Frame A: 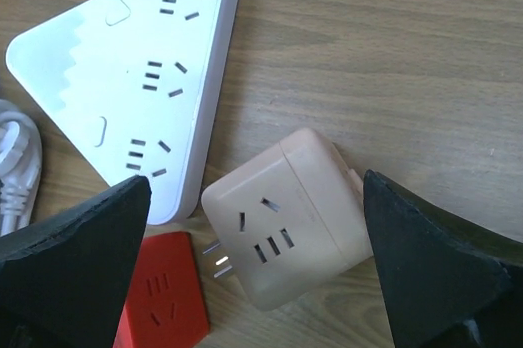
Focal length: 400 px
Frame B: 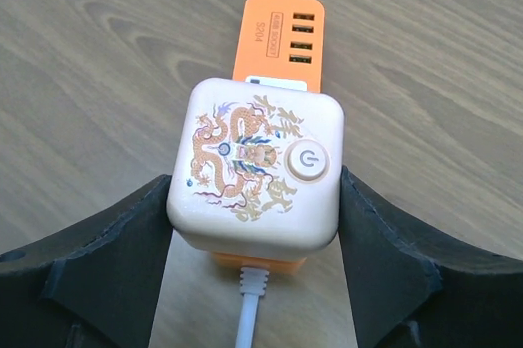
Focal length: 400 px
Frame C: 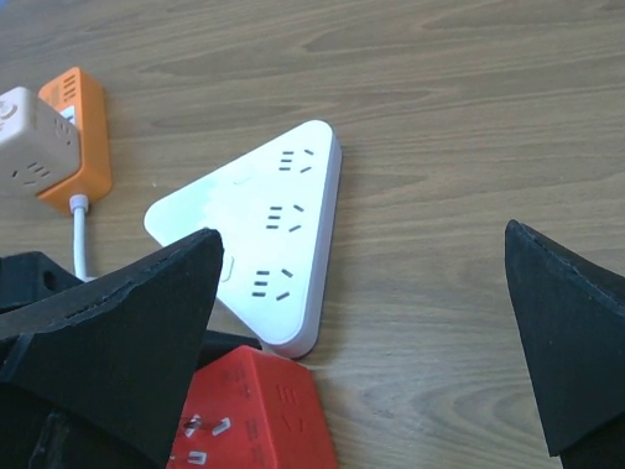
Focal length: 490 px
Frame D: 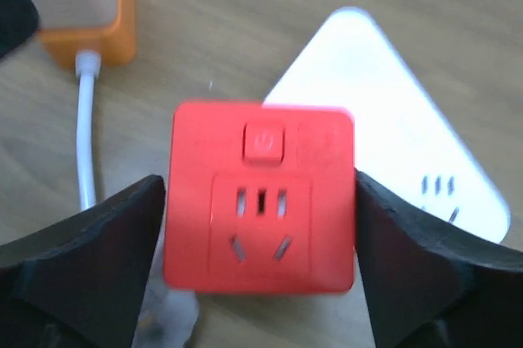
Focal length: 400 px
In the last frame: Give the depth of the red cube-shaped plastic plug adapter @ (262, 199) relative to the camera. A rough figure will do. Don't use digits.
thirteen centimetres
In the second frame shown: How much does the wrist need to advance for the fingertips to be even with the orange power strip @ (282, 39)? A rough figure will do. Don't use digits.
eleven centimetres
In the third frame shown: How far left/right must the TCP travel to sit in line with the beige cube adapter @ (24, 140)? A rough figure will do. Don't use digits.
left twenty-five centimetres
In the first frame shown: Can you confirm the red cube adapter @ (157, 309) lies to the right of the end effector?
no
